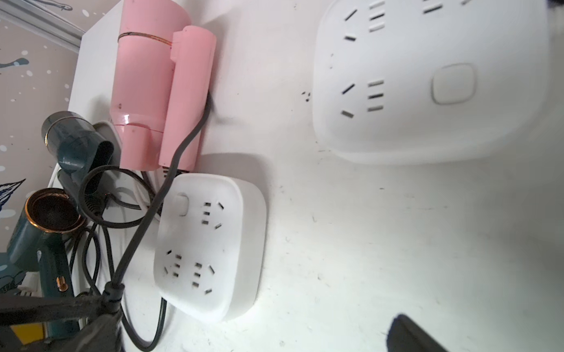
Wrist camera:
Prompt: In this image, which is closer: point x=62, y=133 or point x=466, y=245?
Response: Point x=466, y=245.

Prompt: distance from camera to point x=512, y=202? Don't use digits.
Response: Thirteen centimetres.

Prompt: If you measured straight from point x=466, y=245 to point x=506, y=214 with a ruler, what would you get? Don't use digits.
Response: Two centimetres.

